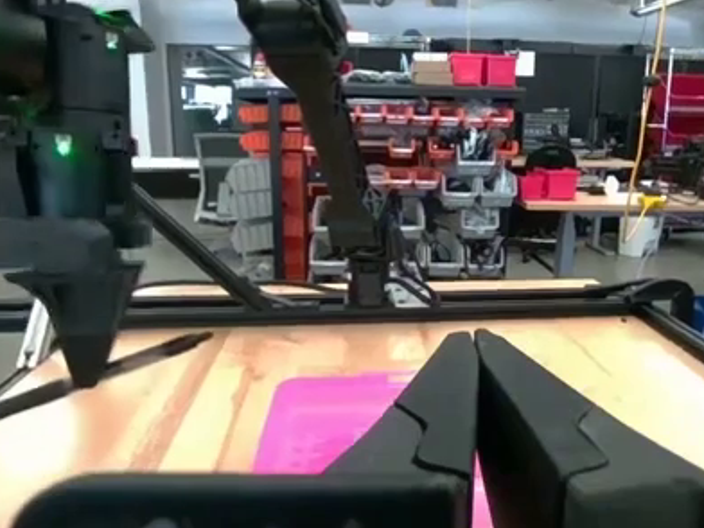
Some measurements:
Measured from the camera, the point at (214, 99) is 4641 millimetres away.
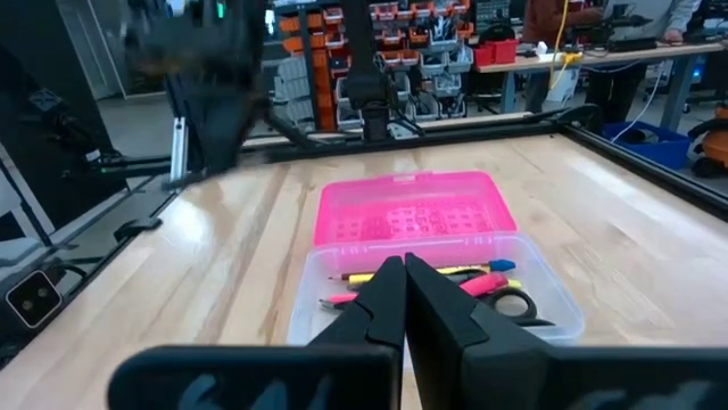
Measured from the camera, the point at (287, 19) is 2270 millimetres away.
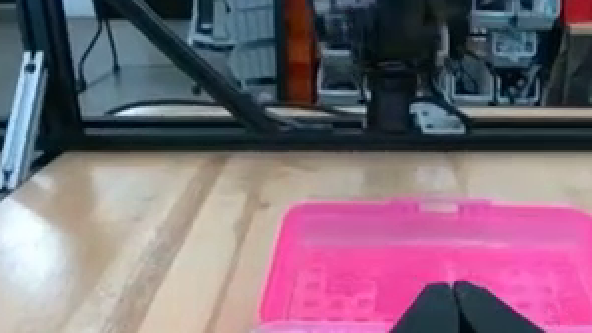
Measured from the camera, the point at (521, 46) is 2109 millimetres away.
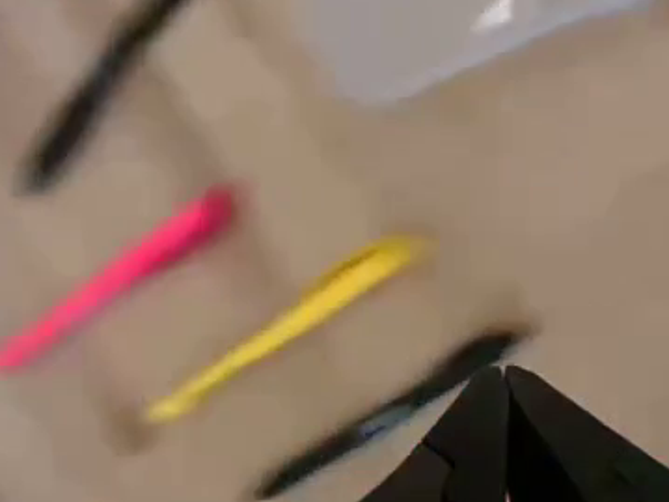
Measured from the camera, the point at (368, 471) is 263 millimetres away.
